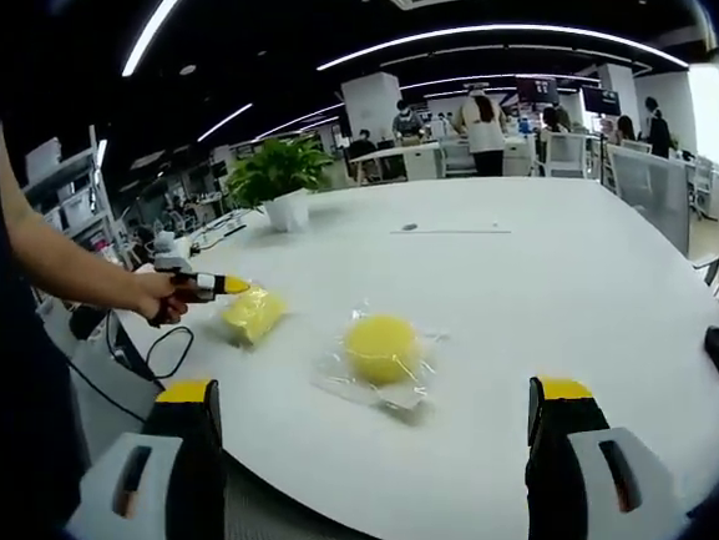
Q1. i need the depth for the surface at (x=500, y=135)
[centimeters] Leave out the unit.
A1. 211.4

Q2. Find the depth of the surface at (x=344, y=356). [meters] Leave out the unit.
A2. 0.324

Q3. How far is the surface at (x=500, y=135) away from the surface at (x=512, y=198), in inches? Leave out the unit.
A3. 81.0

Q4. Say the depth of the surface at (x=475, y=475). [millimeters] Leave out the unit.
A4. 152

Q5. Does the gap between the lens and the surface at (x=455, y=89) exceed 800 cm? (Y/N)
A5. N

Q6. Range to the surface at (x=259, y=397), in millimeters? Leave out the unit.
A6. 286

